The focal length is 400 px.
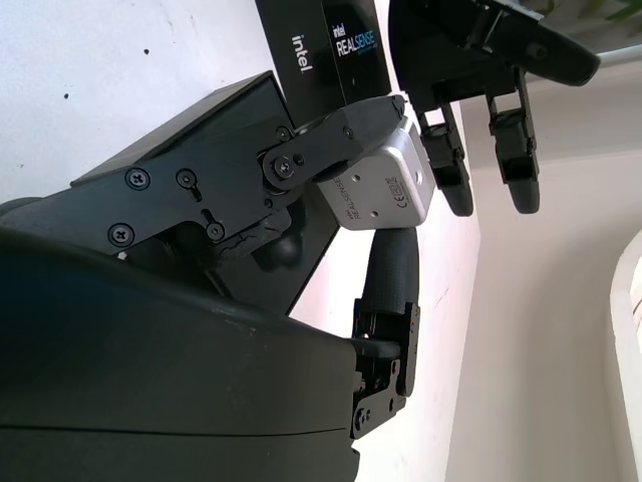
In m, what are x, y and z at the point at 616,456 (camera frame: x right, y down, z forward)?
(0.480, 0.359, 0.655)

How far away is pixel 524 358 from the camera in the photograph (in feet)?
2.683

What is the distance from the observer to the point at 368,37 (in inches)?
10.07

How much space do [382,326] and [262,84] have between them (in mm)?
112

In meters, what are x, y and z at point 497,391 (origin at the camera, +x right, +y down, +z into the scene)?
(0.334, 0.297, 0.780)

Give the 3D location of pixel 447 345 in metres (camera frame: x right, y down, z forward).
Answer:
(0.182, 0.160, 0.605)

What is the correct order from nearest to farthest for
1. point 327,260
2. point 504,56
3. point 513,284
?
point 504,56, point 327,260, point 513,284

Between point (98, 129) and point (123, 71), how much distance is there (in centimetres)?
2.8

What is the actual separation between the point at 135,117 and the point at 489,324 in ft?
2.845

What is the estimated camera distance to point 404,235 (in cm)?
14.5

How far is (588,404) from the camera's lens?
0.732m

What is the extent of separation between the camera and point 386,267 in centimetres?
14.0

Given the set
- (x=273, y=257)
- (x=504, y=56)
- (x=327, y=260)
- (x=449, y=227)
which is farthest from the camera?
(x=449, y=227)

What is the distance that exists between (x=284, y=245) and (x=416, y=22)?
178 mm

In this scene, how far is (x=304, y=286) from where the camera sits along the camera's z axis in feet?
0.631

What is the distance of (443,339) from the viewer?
58.4cm

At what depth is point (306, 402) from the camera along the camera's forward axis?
0.081 metres

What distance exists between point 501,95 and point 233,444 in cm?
28.0

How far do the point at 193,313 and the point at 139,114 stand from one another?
0.437ft

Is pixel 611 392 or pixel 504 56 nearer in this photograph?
pixel 504 56

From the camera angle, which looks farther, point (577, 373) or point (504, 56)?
point (577, 373)

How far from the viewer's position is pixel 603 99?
1.030 m

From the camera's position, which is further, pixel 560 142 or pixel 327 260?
pixel 560 142
